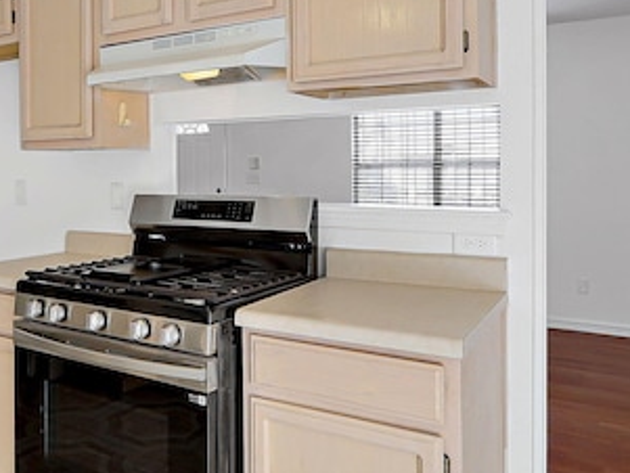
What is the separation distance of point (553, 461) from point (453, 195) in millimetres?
1721

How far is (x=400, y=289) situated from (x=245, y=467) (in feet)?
2.37

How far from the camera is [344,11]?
2.02 m

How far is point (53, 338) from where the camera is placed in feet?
6.89

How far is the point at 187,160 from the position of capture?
2.79 metres

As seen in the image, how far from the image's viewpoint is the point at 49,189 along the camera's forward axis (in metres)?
3.17

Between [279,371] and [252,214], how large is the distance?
773 mm

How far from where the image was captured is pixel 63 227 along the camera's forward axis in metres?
3.13

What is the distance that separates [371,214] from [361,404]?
0.83 meters

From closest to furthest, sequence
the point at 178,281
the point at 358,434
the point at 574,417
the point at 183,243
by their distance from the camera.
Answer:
the point at 358,434 < the point at 178,281 < the point at 183,243 < the point at 574,417

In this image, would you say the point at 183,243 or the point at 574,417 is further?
the point at 574,417

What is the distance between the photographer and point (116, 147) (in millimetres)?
2653

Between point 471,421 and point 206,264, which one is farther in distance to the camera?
point 206,264

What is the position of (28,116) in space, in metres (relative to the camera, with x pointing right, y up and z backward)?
(-1.17, 0.49, -2.64)

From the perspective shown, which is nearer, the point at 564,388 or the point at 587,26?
the point at 564,388

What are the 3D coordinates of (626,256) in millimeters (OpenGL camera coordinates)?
(2315, -117, -5914)

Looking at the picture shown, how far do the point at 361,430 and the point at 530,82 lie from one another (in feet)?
3.78

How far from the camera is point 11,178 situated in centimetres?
328

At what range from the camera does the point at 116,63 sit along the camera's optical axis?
7.84ft

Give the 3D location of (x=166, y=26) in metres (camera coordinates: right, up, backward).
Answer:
(-0.51, 0.73, -2.29)

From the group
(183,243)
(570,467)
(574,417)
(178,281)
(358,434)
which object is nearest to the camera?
(358,434)

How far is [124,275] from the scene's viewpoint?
7.40 ft

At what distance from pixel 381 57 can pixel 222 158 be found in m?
0.88
